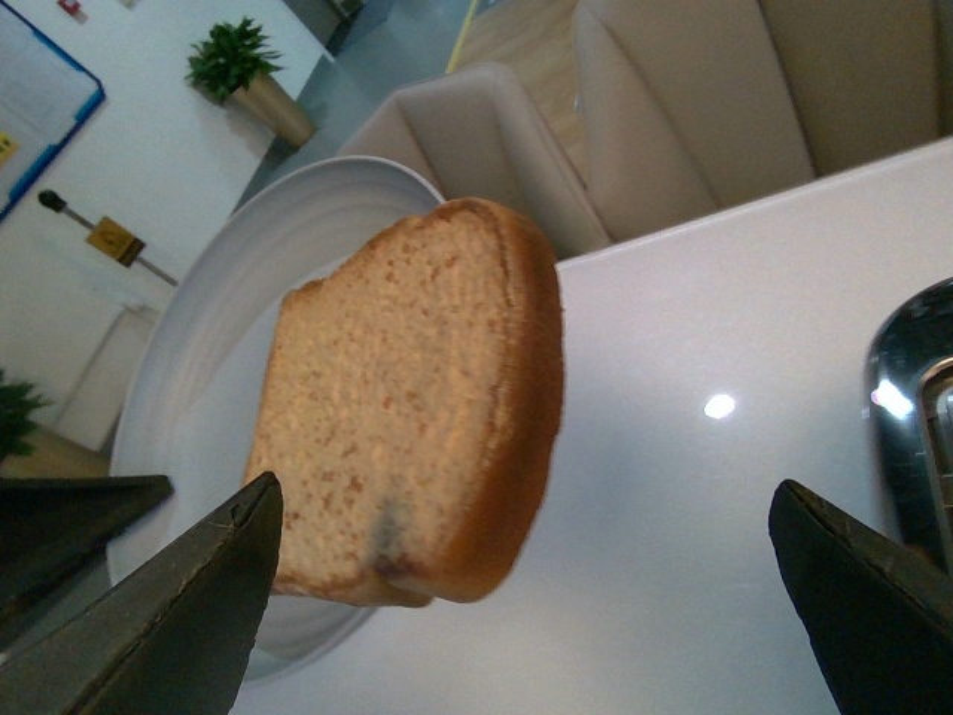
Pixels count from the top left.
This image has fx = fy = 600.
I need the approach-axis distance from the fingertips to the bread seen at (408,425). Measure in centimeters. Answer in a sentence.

Measured along the approach axis, the fingertips are short of the bread seen at (408,425) by 3.8 cm.

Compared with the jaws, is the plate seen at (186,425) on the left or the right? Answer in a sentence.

To reach the plate seen at (186,425), the hand has to go left.

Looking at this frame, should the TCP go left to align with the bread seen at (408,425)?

yes

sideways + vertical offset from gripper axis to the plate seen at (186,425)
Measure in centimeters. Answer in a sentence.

The in-plane displacement from the gripper axis to the plate seen at (186,425) amounts to 14.2 cm to the left and 9.2 cm down.

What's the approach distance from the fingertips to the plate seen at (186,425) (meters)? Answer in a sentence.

The approach depth from the fingertips to the plate seen at (186,425) is about 0.146 m.

